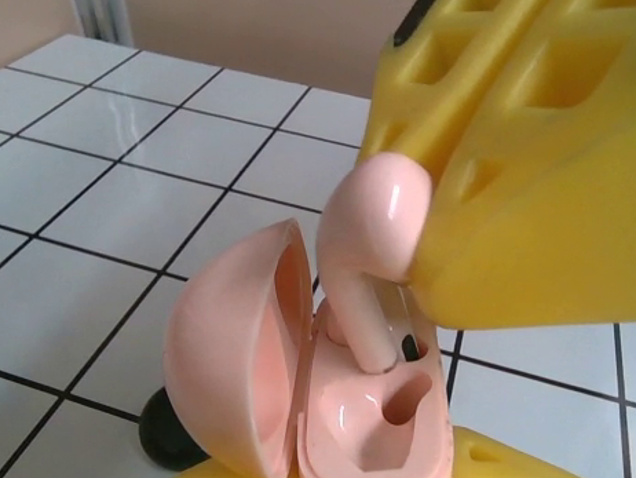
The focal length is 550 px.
**Would you say the lid located at column 238, row 357 lies more than 0.03 metres from where the camera is? Answer yes or no.**
yes

**Check whether the distance from the camera to the surface at column 508, row 29 is below 0.15 metres. Answer yes or no.**
yes

**Please tell me the depth of the earbud located at column 368, row 252 as seen from the camera. Use meters.**
0.064 metres

**Estimate the true distance between the open pale pink charging case located at column 368, row 467 and the lid located at column 238, row 357. Use meters.**
0.024 metres

**Is the surface at column 614, row 269 in front of the surface at column 70, row 323, as seen from the camera? Answer yes or no.**
yes

